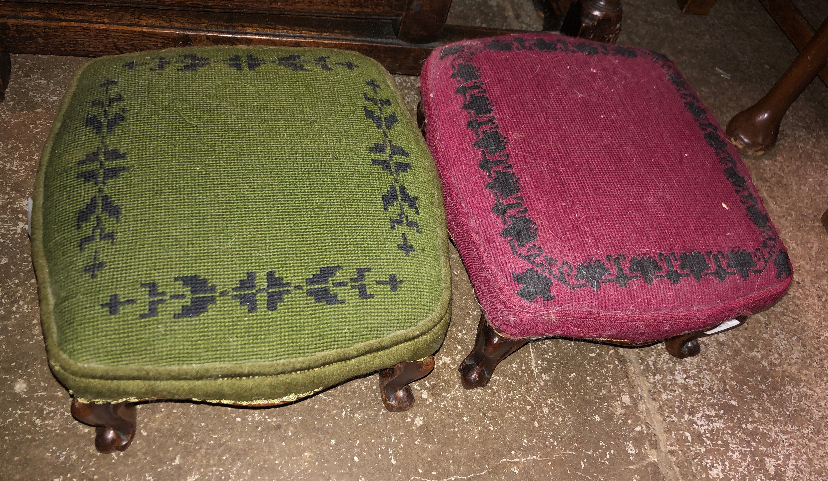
The distance between the lens and the maroon needlepoint cushion at column 594, row 192 is 22.6 in.
Of the green needlepoint cushion at column 234, row 226 and the point at column 816, row 286, the one in front from the camera's view is the green needlepoint cushion at column 234, row 226.
The depth of the point at column 579, row 409 is 27.7 in.
The Euclidean distance from the maroon needlepoint cushion at column 594, row 192 to the green needlepoint cushion at column 234, row 226 measures 11.3 in.
From the lens, the point at column 644, row 266 is about 21.9 in away.
The direct distance between the point at column 644, row 266 and the point at column 816, row 286 works out to 16.5 in.
The estimated distance from the point at column 269, row 298 to the point at column 579, row 409 is 14.4 in.
